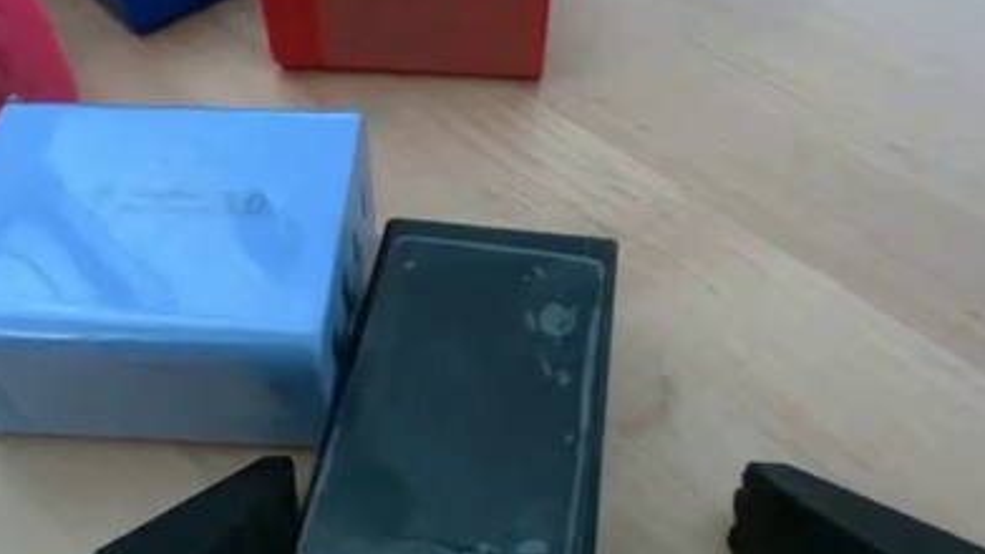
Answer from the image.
[INFO] the pale blue block at (132, 295) offset from gripper (L/R): 4cm left
[INFO] the pale blue block at (132, 295) camera depth: 9cm
